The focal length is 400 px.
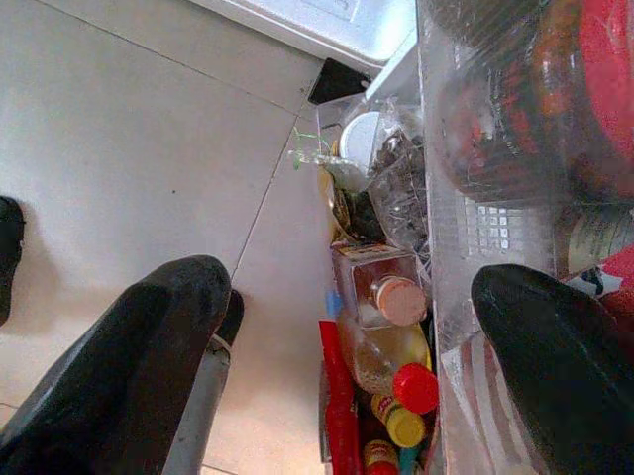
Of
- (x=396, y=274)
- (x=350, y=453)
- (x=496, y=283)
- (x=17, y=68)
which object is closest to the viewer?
(x=496, y=283)

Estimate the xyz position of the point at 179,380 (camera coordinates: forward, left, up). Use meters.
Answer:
(0.078, 0.026, -0.029)

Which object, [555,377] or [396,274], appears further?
[396,274]

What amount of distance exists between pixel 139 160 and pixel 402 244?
0.448 meters

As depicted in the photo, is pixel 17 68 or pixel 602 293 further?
pixel 17 68

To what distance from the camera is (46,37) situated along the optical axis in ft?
1.966

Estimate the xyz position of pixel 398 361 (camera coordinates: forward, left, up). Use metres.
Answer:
(0.403, -0.082, -0.130)

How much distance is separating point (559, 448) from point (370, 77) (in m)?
0.620

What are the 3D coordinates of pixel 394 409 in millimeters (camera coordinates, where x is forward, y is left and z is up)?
(415, -80, -183)

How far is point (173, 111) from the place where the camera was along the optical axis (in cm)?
63.3

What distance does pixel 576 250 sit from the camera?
0.350ft

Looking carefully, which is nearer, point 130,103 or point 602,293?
point 602,293

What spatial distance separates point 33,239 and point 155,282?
671 mm

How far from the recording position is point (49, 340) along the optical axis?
631 mm

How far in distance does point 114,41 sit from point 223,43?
16.3 cm

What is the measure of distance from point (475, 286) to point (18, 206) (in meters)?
0.703

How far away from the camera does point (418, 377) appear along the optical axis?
35.9 cm

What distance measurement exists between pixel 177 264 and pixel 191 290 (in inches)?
0.40

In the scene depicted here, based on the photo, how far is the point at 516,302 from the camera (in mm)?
84

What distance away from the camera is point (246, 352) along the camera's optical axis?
2.227 ft

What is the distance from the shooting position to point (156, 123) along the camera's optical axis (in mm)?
631

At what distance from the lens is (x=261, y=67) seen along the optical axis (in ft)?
2.125

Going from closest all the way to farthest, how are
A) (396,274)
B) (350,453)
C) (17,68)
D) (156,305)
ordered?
(156,305) → (396,274) → (350,453) → (17,68)
